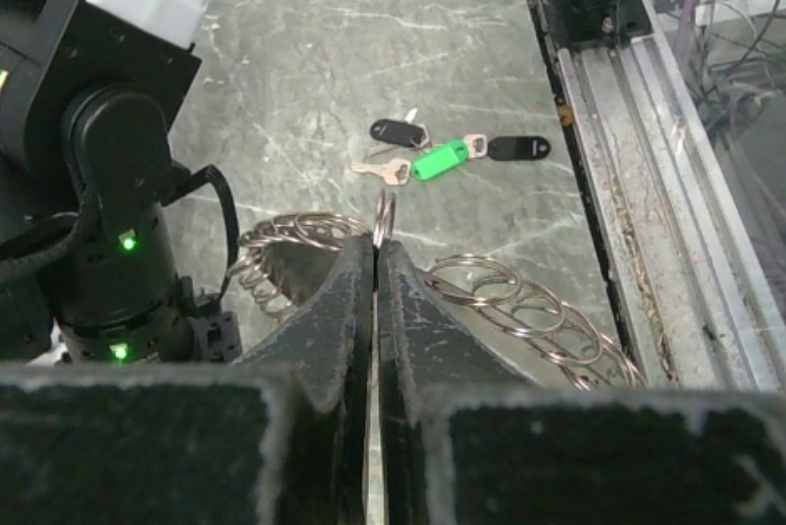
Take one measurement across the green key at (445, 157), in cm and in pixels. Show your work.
True size ≈ 5.0 cm
Endpoints: (411, 175), (466, 147)
Apparent size = sqrt((466 - 411)^2 + (175 - 147)^2) = 62 px
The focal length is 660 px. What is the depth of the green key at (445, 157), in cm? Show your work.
Depth = focal length * true size / apparent size = 660 * 5.0 / 62 = 53.2 cm
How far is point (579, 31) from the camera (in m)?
0.56
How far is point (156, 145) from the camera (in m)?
0.24
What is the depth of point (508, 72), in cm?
56.7
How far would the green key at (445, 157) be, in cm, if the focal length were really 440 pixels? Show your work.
Depth = focal length * true size / apparent size = 440 * 5.0 / 62 = 35.5 cm
